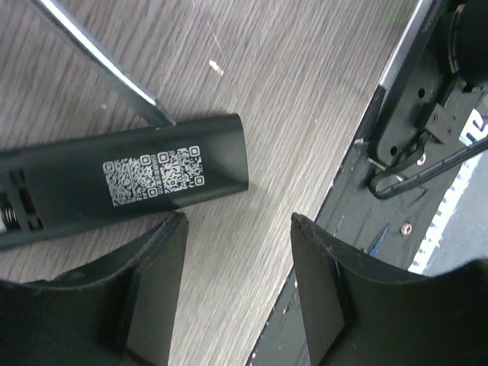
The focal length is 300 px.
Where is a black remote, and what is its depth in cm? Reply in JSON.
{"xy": [130, 179], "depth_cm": 12.5}
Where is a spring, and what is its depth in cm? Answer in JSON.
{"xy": [6, 216], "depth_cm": 11.2}
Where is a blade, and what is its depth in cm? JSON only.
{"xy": [100, 68], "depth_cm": 12.4}
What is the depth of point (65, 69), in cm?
11.9
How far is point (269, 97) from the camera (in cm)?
15.8
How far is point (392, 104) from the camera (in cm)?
18.6
